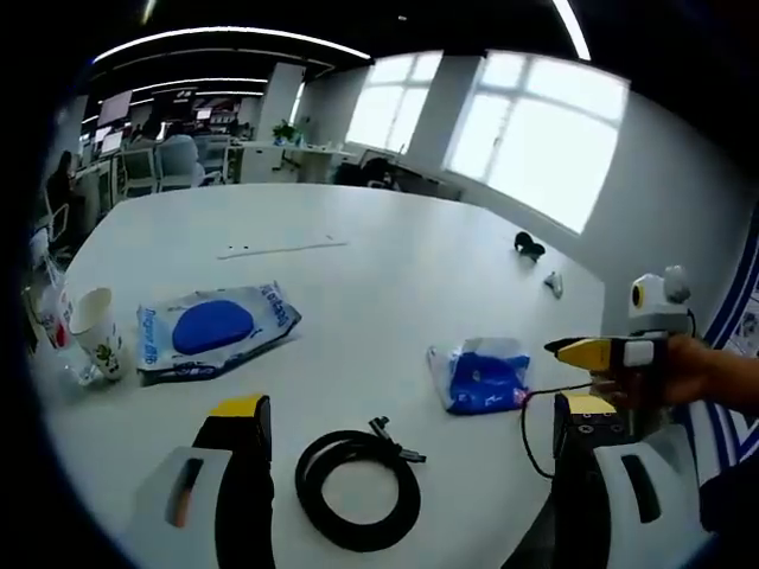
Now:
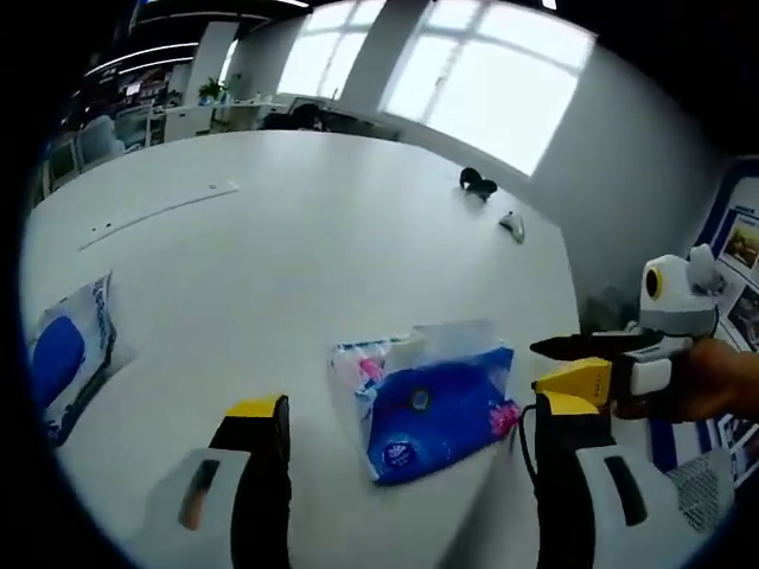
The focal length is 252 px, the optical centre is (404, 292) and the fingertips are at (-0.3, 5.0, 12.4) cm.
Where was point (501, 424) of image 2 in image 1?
[520, 399]
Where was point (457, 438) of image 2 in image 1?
[495, 399]
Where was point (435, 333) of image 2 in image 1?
[485, 341]
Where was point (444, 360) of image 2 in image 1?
[489, 355]
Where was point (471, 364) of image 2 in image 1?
[504, 361]
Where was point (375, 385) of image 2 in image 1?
[457, 356]
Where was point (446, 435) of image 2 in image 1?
[489, 396]
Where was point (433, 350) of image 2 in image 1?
[484, 348]
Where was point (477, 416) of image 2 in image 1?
[507, 391]
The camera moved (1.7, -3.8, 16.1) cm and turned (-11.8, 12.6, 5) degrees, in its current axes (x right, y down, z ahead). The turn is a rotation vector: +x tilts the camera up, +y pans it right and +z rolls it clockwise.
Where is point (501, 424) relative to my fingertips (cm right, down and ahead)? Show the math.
In image 1: (520, 399)
Lens distortion: noticeable, but triangulation still works here
Corrected for the turn = (520, 399) rotated by (11.8, -12.6, -5) degrees = (459, 330)
Shift in y = 330 - 424 = -94 px
Pixels from centre = 330 - 292 = 38 px
Depth = (focal length * move down - pixels from centre * move ahead) / shift = (252 * (-3.8) - 38 * 16.1) / (-94) = (-957.6 - 611.8) / (-94) = -1569.4 / (-94) = 16.7 cm
Right of the camera ≈ 7.6 cm
Down from the camera ≈ 10.4 cm
Offset = (right, down, depth) - fingertips = (7.6, 10.4, 16.7) - (-0.3, 5.0, 12.4) = (7.9, 5.4, 4.3) cm
Would the fingertips close on that exact spot? no
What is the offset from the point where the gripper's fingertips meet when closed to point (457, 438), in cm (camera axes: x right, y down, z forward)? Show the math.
In image 1: (495, 399)
Lens distortion: noticeable, but triangulation still works here
Corrected for the turn = (495, 399) rotated by (11.8, -12.6, -5) degrees = (438, 333)
Shift in y = 333 - 438 = -105 px
Pixels from centre = 333 - 292 = 41 px
Depth = (focal length * move down - pixels from centre * move ahead) / shift = (252 * (-3.8) - 41 * 16.1) / (-105) = (-957.6 - 660.1) / (-105) = -1617.7 / (-105) = 15.4 cm
Right of the camera ≈ 3.7 cm
Down from the camera ≈ 10.3 cm
Offset = (right, down, depth) - fingertips = (3.7, 10.3, 15.4) - (-0.3, 5.0, 12.4) = (4.0, 5.3, 3.0) cm
Would the fingertips close on that exact spot? no
